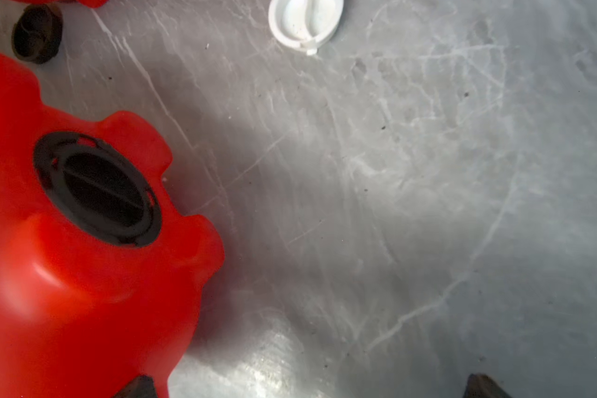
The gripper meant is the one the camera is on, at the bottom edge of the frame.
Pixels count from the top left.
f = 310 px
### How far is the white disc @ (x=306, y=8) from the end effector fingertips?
15.1 cm

